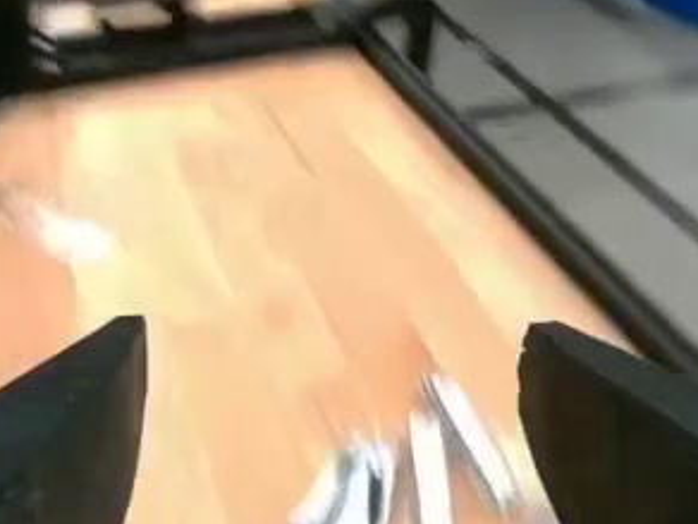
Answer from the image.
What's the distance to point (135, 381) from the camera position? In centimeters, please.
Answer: 9.5 centimeters
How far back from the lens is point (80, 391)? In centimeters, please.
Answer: 7.8 centimeters
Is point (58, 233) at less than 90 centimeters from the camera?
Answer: yep
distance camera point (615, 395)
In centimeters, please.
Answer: 8.5 centimeters
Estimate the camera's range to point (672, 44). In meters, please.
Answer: 2.796 meters
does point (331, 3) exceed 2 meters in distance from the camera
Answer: nope
